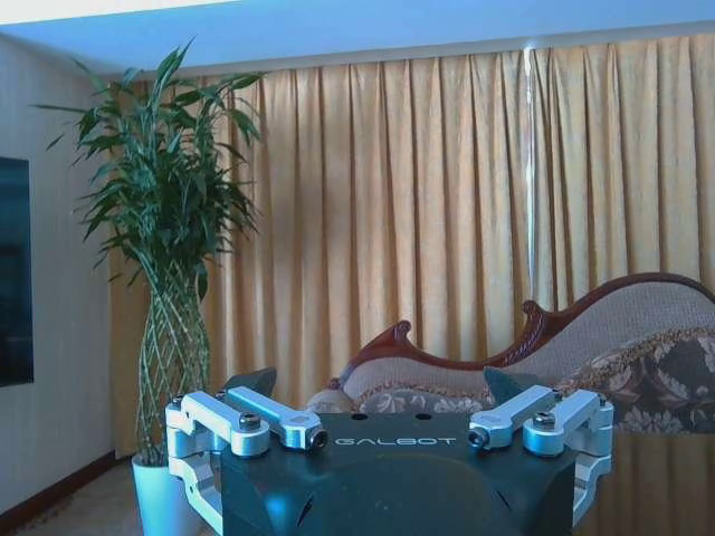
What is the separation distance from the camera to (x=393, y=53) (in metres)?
2.442

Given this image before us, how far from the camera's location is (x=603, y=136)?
241.2 cm

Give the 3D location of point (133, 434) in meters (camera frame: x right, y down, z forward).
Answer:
(-1.372, 0.986, 2.670)

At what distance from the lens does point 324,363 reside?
2.553 m

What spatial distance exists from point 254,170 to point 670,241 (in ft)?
7.743

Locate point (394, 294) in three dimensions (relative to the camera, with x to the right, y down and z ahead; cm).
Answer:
(20.9, 11.7, 251.5)

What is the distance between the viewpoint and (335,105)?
8.379 feet

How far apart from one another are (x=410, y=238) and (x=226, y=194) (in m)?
1.041

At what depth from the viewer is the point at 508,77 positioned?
7.987ft

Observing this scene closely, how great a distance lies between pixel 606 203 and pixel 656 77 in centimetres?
73.6

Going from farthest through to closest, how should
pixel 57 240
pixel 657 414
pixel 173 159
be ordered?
pixel 57 240, pixel 173 159, pixel 657 414

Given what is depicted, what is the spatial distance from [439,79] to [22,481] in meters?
2.954

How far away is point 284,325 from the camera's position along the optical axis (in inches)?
101.09

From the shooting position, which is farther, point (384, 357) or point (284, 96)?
point (284, 96)

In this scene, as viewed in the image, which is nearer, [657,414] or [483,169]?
[657,414]

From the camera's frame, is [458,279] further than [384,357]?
Yes

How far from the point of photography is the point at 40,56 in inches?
86.65

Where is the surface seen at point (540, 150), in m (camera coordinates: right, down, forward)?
(1.004, -0.683, 2.418)

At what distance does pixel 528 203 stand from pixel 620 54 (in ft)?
3.194

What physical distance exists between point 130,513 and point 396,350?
1.504m

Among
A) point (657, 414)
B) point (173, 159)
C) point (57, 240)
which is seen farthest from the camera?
point (57, 240)

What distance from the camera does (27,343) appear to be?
1.805m

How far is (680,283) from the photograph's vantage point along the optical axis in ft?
5.996
